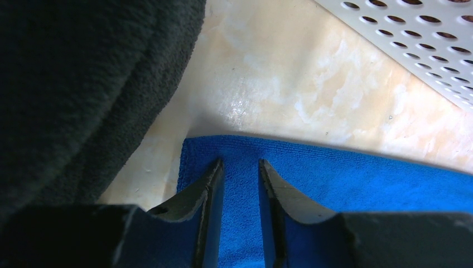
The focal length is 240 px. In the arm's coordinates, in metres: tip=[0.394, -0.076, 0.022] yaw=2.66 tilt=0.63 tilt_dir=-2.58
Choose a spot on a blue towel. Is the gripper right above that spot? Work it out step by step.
Blue towel: at (355, 181)
Going straight down, the gripper lands at: (238, 163)
Error right in the picture ≈ 0.104 m
Error up in the picture ≈ -0.036 m
Picture right, in the arm's axes = (cos(yaw), sin(yaw)) = (cos(2.66), sin(2.66)) = (-0.886, 0.463)
Picture up, in the arm's axes = (-sin(yaw), cos(yaw)) = (-0.463, -0.886)
Move = error right * picture right + error up * picture up = 0.104 * (-0.886, 0.463) + (-0.036) * (-0.463, -0.886) = (-0.075, 0.080) m
Target = tip + move = (0.394, -0.076) + (-0.075, 0.080) = (0.319, 0.004) m
Length of the move = sqrt((-0.075)^2 + 0.080^2) = 0.110 m
Lined up (within 0.02 m)? 0.110 >= 0.02, so no
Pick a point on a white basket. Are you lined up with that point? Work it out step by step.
White basket: at (419, 30)
Going straight down, the gripper lands at: (238, 163)
Error right in the picture ≈ 0.072 m
Error up in the picture ≈ 0.076 m
Picture right, in the arm's axes = (cos(yaw), sin(yaw)) = (cos(2.66), sin(2.66)) = (-0.886, 0.463)
Picture up, in the arm's axes = (-sin(yaw), cos(yaw)) = (-0.463, -0.886)
Move = error right * picture right + error up * picture up = 0.072 * (-0.886, 0.463) + 0.076 * (-0.463, -0.886) = (-0.099, -0.034) m
Target = tip + move = (0.394, -0.076) + (-0.099, -0.034) = (0.295, -0.110) m
Length of the move = sqrt((-0.099)^2 + (-0.034)^2) = 0.105 m
Lined up (within 0.02 m)? 0.105 >= 0.02, so no
